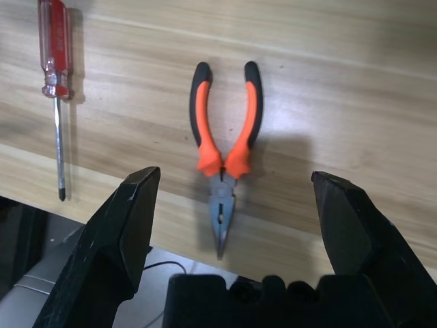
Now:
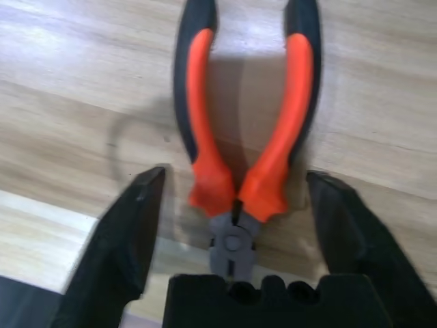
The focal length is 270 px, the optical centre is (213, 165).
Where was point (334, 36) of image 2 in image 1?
[271, 81]
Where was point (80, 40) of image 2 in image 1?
[143, 89]
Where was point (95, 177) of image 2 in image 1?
[147, 161]
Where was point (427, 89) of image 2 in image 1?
[322, 106]
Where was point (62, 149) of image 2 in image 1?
[130, 146]
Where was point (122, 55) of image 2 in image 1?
[164, 95]
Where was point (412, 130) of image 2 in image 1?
[318, 128]
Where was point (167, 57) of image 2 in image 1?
[187, 95]
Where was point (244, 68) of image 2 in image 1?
[226, 99]
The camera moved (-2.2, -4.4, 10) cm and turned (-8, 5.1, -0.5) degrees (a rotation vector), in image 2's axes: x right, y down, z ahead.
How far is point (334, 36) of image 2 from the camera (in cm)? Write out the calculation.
Match in image 1: (271, 81)
Lens distortion: small
With the camera's turn undone = (271, 81) rotated by (8, -5.1, 0.5) degrees = (250, 40)
Disparity in x = 250 - 334 = -84 px
Pixels from centre = 250 - 213 = 37 px
Depth = (focal length * move right - pixels from centre * move ahead) / disparity = (270 * (-2.2) - 37 * 10) / (-84) = (-594 - 370) / (-84) = -964 / (-84) = 11.5 cm
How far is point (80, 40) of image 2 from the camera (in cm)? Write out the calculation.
Match in image 1: (143, 89)
Lens distortion: small
With the camera's turn undone = (143, 89) rotated by (8, -5.1, 0.5) degrees = (113, 43)
Disparity in x = 113 - 80 = 33 px
Pixels from centre = 113 - 213 = -100 px
Depth = (focal length * move right - pixels from centre * move ahead) / disparity = (270 * (-2.2) - (-100) * 10) / 33 = (-594 - (-1000)) / 33 = 406 / 33 = 12.3 cm
